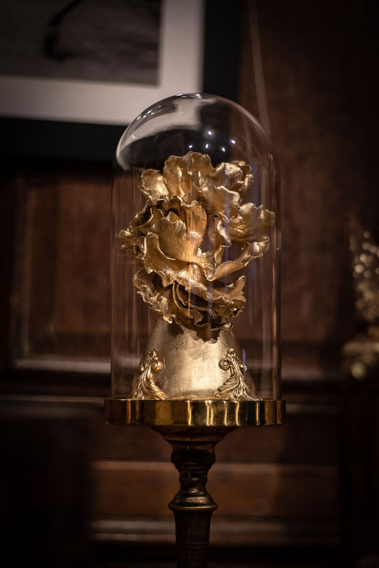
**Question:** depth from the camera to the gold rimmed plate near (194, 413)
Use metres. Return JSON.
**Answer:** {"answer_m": 0.824}

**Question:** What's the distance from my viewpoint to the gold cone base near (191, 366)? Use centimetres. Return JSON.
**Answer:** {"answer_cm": 86.9}

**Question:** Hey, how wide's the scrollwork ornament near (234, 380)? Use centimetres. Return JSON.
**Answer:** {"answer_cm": 2.8}

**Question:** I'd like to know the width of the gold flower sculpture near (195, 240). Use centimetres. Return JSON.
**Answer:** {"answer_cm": 15.4}

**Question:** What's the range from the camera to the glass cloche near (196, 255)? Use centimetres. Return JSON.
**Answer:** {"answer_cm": 88.4}

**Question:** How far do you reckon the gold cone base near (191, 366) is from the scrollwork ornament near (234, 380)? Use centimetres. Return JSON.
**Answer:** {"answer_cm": 4.5}

